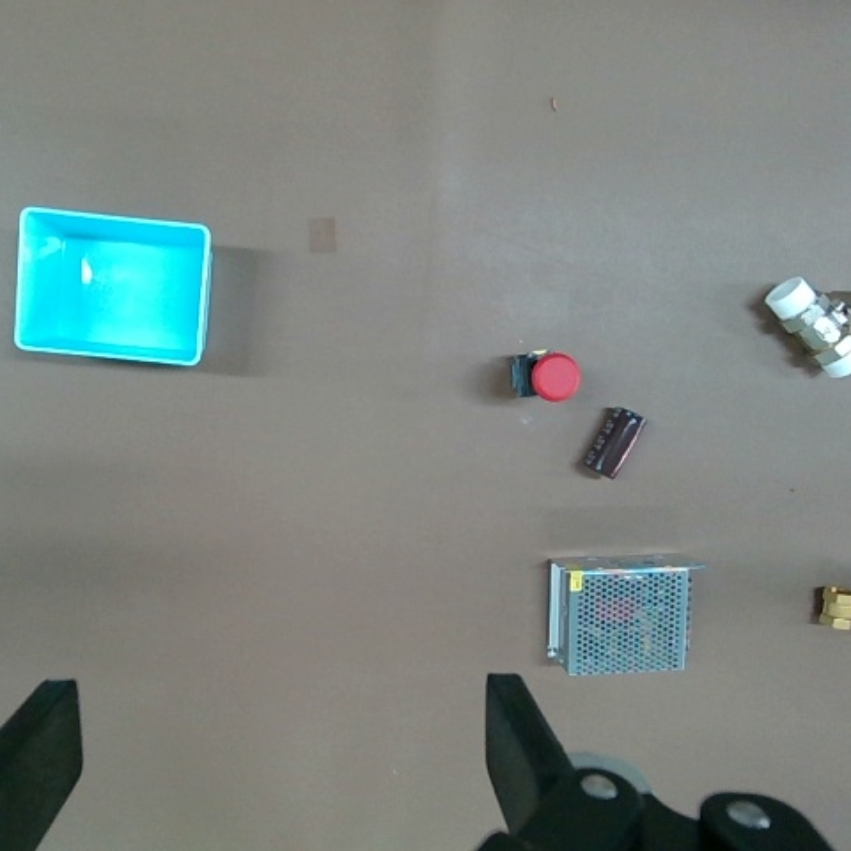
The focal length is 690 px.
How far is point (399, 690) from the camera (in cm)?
65.0
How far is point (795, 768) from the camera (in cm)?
67.8
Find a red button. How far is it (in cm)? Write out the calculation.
Pixel: (555, 376)
Endpoints: (530, 377), (580, 377)
Size in pixels = 580 - 530 = 50 px
True size ~ 4.0 cm
Depth = focal length * true size / size in pixels = 690 * 4.0 / 50 = 55.2 cm
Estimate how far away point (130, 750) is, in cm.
64.5
